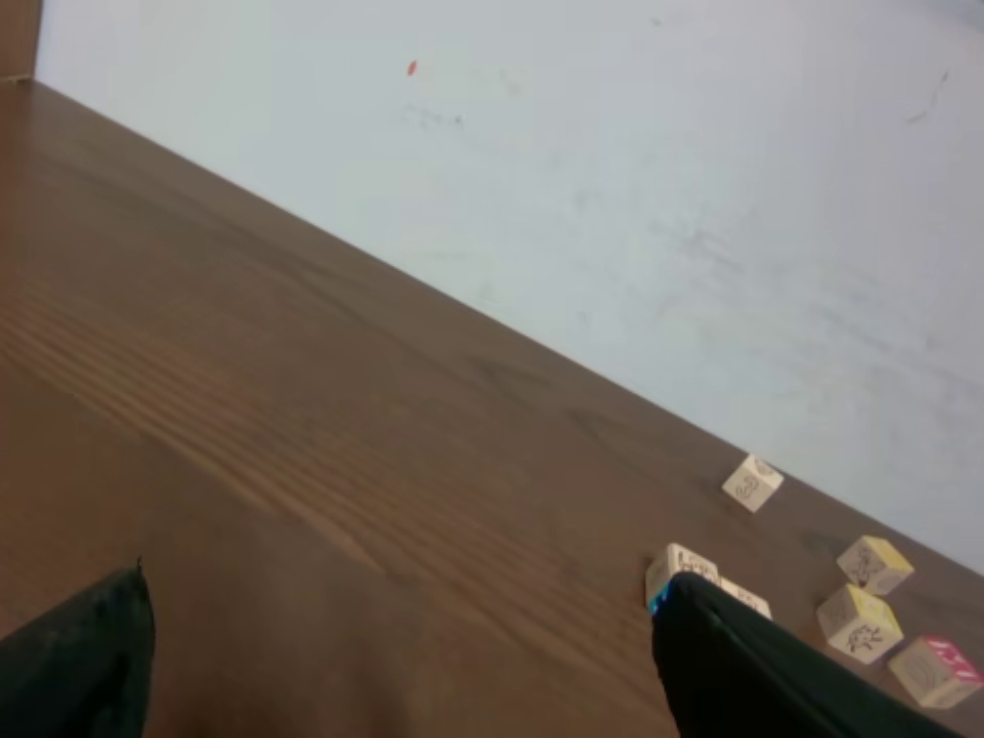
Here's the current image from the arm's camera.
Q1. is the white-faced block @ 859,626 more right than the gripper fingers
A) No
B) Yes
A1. B) Yes

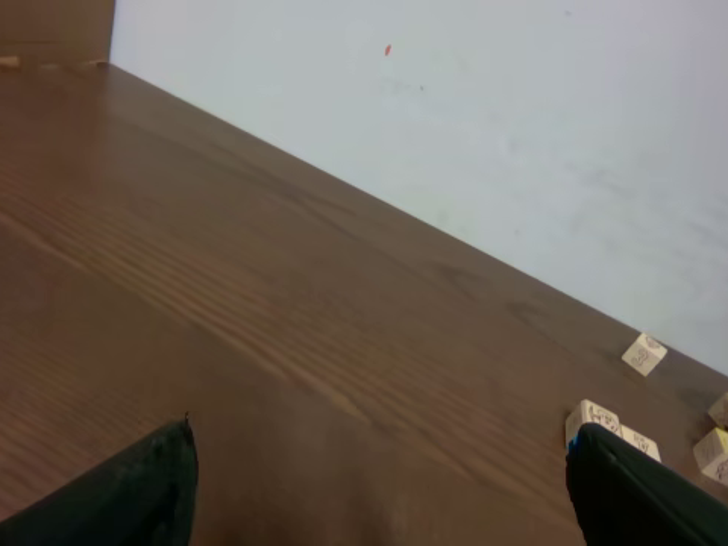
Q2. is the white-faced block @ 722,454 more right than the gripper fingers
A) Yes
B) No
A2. A) Yes

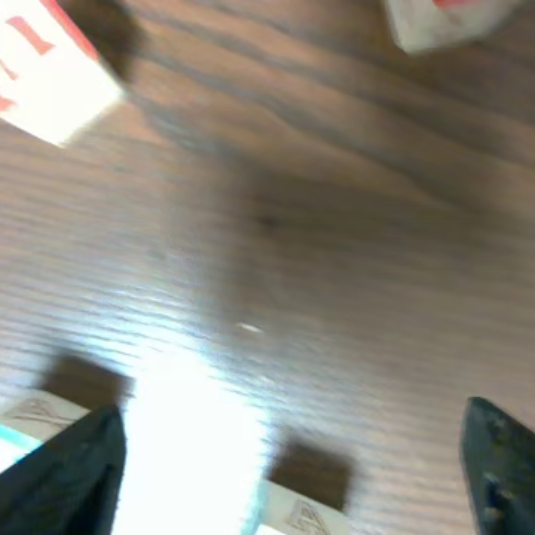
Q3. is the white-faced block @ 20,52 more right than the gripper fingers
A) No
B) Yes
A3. A) No

